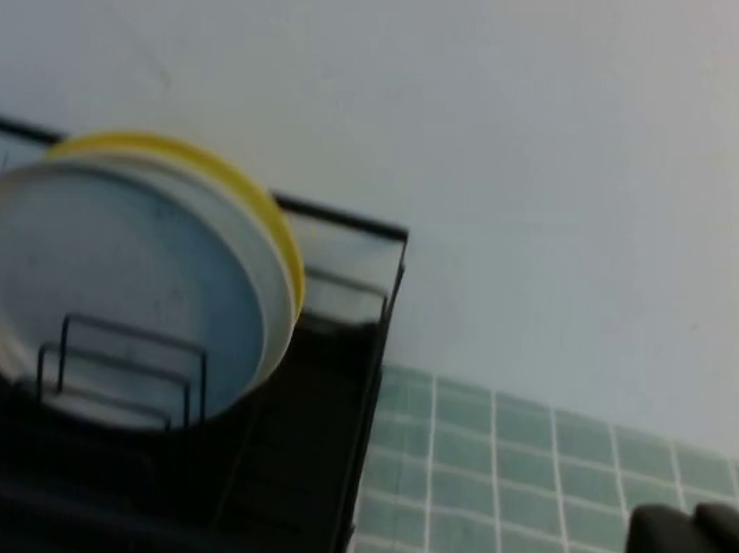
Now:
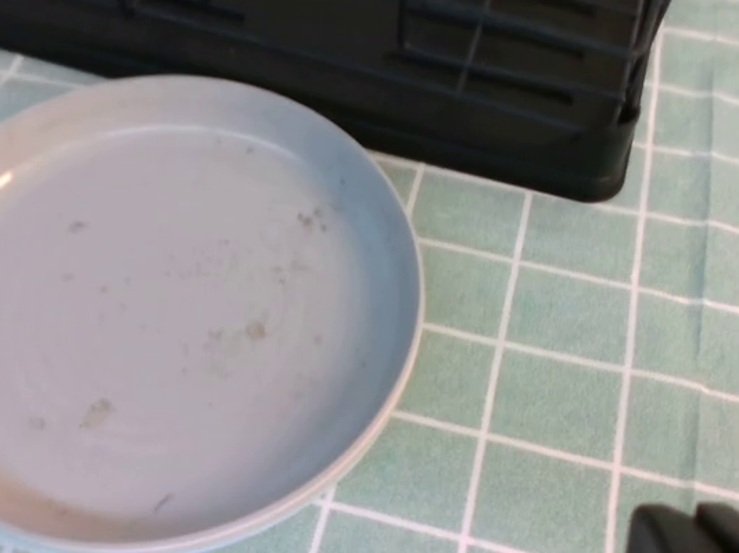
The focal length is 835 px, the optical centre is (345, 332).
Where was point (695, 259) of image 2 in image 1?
out of view
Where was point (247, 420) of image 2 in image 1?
out of view
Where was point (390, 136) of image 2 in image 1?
out of view
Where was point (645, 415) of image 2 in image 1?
out of view
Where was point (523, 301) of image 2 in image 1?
out of view
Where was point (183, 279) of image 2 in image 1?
out of view
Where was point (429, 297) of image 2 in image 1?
out of view
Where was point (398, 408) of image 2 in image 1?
out of view
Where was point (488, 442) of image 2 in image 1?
out of view
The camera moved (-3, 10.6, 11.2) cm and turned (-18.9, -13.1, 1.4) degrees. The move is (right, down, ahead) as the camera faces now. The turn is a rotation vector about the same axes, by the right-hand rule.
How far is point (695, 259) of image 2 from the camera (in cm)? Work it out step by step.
Match in image 1: out of view, so can't triangulate
Depth by eye ≈ 36.7 cm
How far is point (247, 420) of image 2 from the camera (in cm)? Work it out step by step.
Match in image 1: out of view, so can't triangulate
Depth by eye ≈ 30.0 cm
